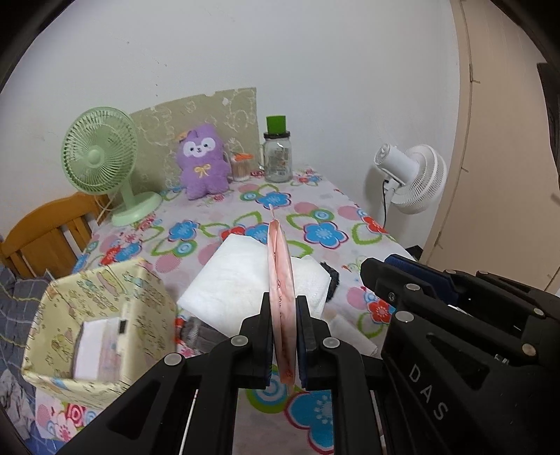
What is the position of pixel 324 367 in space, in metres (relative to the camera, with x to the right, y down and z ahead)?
(0.015, 0.044, 0.067)

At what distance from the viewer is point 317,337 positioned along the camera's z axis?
0.08 metres

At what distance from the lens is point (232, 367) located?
6.2cm

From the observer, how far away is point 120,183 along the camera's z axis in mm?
401

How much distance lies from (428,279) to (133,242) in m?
0.52

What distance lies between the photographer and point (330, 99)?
1.989ft

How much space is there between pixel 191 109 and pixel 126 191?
305mm

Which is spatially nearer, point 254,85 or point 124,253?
point 124,253

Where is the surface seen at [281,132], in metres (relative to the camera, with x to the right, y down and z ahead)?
(-0.001, -0.294, 0.509)

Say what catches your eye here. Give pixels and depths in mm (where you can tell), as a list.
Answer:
- jar [278, 154]: 541 mm
- purple plush [203, 161]: 512 mm
- flat pink packet [280, 280]: 101 mm
- yellow patterned box [105, 305]: 215 mm
- green fan [102, 154]

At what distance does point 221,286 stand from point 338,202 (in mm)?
411

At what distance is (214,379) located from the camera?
54mm

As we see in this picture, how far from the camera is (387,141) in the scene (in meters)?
0.76

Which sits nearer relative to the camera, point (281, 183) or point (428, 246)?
point (281, 183)

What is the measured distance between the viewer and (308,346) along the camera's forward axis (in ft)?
0.23

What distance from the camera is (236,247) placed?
0.15m

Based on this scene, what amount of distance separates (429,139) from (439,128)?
0.352 feet

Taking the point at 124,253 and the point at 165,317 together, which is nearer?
the point at 165,317
